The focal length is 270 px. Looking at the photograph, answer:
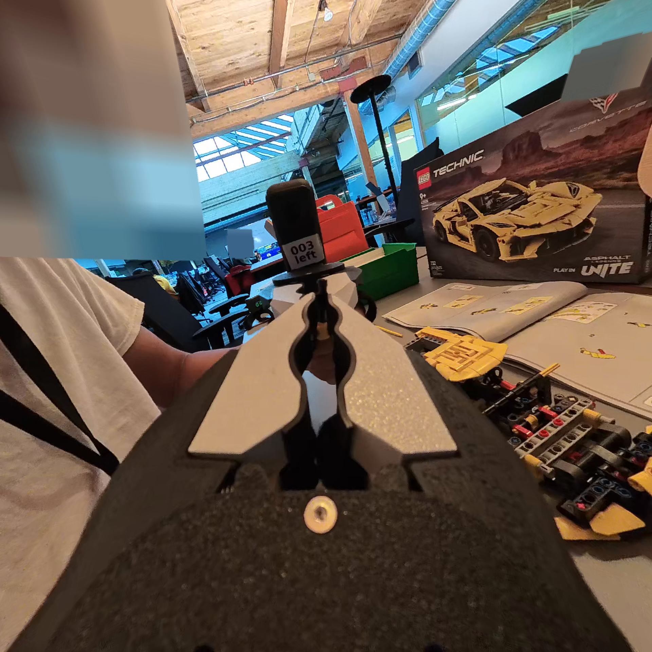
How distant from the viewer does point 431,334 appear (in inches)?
14.05

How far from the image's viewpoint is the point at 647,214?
13.67 inches

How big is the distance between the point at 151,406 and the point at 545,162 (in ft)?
2.097

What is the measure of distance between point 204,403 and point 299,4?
17.434ft

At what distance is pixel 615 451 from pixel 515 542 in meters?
0.211

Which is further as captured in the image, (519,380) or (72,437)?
(519,380)

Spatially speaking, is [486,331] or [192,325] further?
[192,325]

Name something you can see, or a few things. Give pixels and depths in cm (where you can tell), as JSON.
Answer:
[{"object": "yellow connector", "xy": [321, 329]}, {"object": "thin black pin", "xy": [322, 292]}, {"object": "open instruction booklet", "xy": [529, 317], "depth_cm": 36.4}]

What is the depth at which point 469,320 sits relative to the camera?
0.407 m

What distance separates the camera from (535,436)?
20.5 centimetres

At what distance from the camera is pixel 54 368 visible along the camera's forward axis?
0.787 ft

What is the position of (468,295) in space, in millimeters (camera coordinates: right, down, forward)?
(275, -58, 530)

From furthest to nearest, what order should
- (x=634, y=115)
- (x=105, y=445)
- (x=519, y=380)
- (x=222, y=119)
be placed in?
(x=222, y=119) > (x=634, y=115) > (x=519, y=380) > (x=105, y=445)

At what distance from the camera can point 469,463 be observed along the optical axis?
6.1 centimetres

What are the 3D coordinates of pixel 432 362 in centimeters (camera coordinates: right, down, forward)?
(10.4, 3.5, 26.8)

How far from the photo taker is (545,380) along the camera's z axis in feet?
0.781

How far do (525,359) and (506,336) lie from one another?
5.7 centimetres

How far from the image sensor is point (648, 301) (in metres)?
0.327
